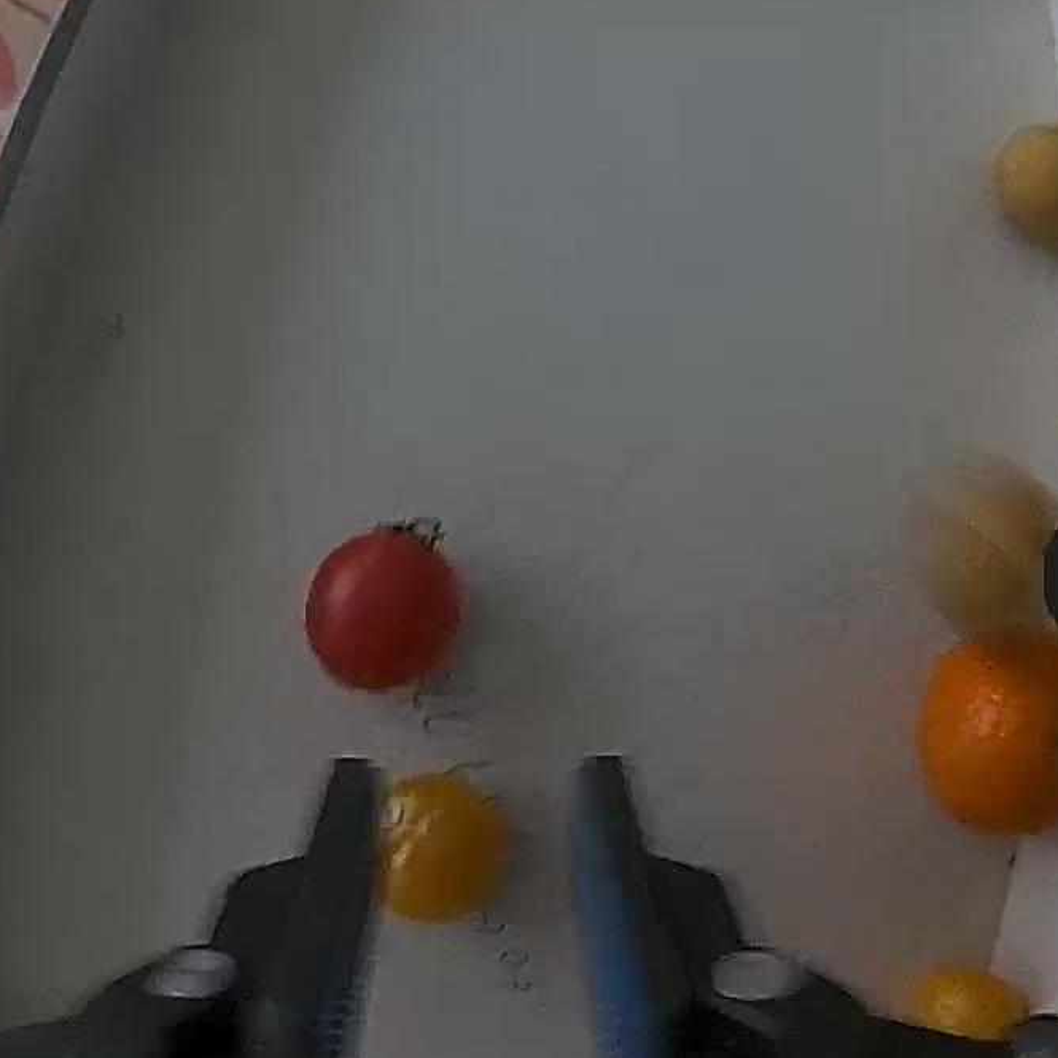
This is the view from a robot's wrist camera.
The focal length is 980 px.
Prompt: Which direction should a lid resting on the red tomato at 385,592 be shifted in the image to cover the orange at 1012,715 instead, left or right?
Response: right

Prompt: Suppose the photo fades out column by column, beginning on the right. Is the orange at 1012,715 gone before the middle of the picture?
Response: yes

